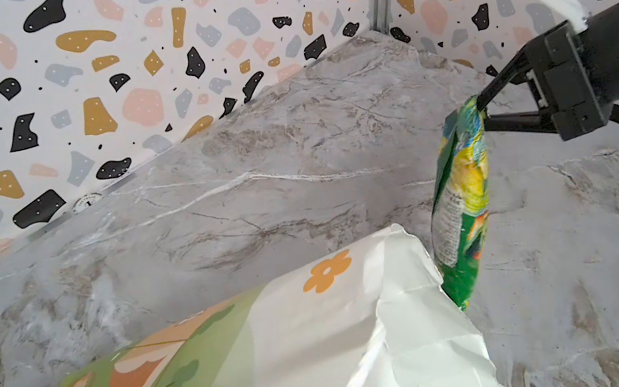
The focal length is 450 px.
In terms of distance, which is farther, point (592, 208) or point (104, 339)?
point (592, 208)

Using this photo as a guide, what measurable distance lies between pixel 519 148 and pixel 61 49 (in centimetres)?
57.6

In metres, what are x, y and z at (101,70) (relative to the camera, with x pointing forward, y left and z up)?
(0.545, 0.253, 0.140)

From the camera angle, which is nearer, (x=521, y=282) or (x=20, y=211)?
(x=521, y=282)

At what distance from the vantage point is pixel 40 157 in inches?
21.17

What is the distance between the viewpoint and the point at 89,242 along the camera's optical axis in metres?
0.526

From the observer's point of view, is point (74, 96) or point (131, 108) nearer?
point (74, 96)

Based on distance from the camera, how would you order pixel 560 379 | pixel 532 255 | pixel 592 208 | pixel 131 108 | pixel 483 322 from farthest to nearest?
pixel 131 108, pixel 592 208, pixel 532 255, pixel 483 322, pixel 560 379

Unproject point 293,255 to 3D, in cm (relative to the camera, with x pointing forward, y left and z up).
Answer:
(49.4, 1.7, -6.4)

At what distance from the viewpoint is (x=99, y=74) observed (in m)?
0.545

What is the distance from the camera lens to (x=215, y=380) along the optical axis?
0.200 m

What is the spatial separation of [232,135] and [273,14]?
202 mm

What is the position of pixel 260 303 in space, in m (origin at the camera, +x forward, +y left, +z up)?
(0.221, 0.024, -0.051)

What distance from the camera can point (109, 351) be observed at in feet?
1.415

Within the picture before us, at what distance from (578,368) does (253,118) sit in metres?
0.498

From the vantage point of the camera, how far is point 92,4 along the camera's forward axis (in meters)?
0.504

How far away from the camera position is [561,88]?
0.279 meters

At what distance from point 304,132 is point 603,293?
0.402 meters

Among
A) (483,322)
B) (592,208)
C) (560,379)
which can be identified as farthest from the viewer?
(592,208)

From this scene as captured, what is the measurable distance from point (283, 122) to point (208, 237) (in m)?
0.220

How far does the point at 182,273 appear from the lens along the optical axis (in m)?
0.487

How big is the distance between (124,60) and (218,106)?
170 millimetres

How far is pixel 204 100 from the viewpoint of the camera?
0.675 meters
